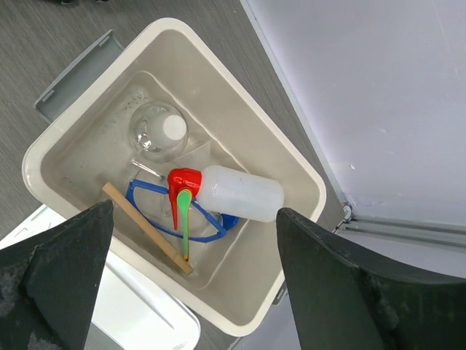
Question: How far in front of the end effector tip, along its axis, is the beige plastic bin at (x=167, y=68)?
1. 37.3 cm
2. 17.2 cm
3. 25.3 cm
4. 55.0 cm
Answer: 3

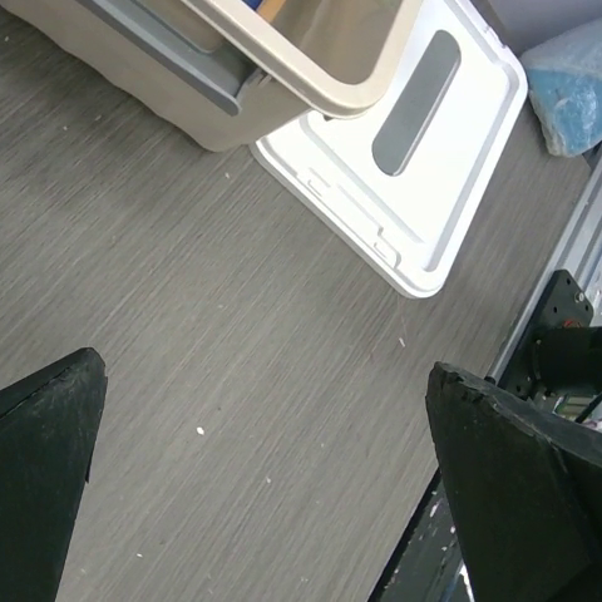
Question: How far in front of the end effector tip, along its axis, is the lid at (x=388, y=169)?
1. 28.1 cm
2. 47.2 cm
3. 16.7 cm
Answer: 1

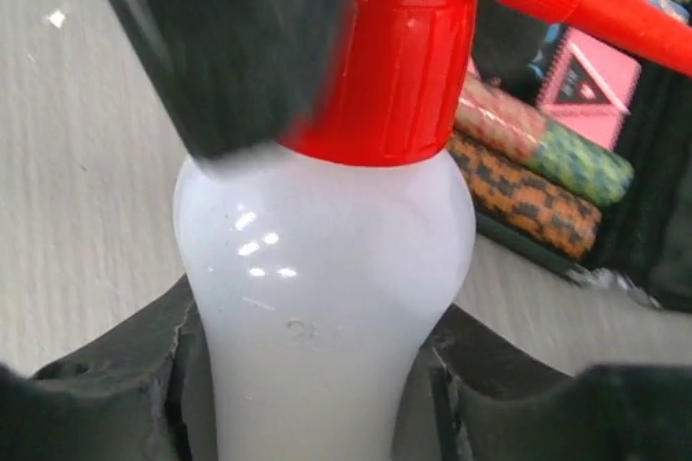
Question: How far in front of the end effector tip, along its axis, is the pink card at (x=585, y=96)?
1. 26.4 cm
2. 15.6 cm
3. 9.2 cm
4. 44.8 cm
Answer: 1

